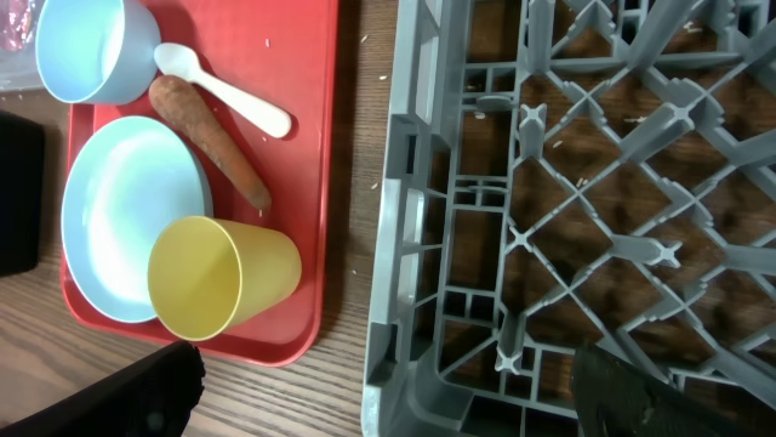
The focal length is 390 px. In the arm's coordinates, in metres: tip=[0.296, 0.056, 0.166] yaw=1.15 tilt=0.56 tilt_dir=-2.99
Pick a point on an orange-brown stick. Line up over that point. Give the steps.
Orange-brown stick: pixel (178, 105)
Spot straight below the gripper: (470, 280)
Offset right in the picture ≈ -0.227 m
Offset up in the picture ≈ 0.132 m
Picture right, in the arm's axes = (cos(yaw), sin(yaw)) = (cos(1.15), sin(1.15)) = (0.408, 0.913)
Picture up, in the arm's axes = (-sin(yaw), cos(yaw)) = (-0.913, 0.408)
Move = offset right * picture right + offset up * picture up = -0.227 * (0.408, 0.913) + 0.132 * (-0.913, 0.408) = (-0.213, -0.153) m
Goal = tip + move = (0.296, 0.056) + (-0.213, -0.153) = (0.083, -0.097) m
Distance to move = sqrt((-0.213)^2 + (-0.153)^2) = 0.262 m
Lined up before the move (within 0.02 m)? 0.262 >= 0.02, so no
